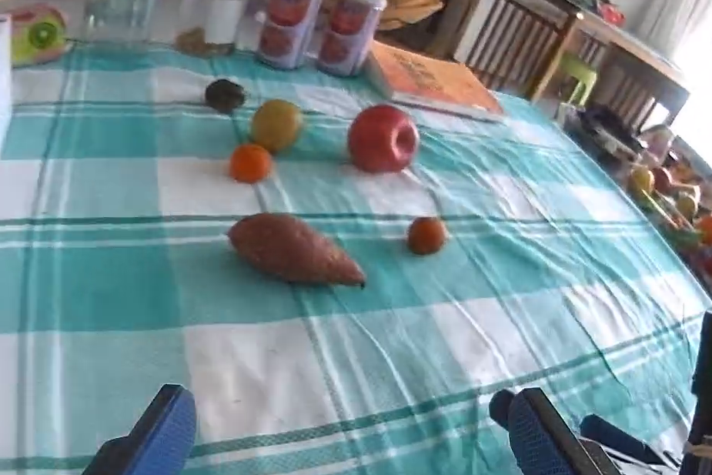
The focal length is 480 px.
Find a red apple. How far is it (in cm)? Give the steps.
Pixel: (382, 138)
Edge pixels: (347, 139), (419, 139)
Span in pixels = 419 − 347 = 72 px
True span ≈ 6.9 cm
Depth = focal length × true span / span in pixels = 480 × 6.9 / 72 = 46.0 cm
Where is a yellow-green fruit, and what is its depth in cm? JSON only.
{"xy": [276, 123], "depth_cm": 40.8}
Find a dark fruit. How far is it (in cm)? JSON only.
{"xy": [225, 95], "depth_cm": 44.4}
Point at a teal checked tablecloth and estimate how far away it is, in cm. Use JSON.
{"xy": [394, 372], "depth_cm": 29.8}
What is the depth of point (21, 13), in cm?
40.8
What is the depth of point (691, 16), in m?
2.266
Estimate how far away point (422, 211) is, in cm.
44.0
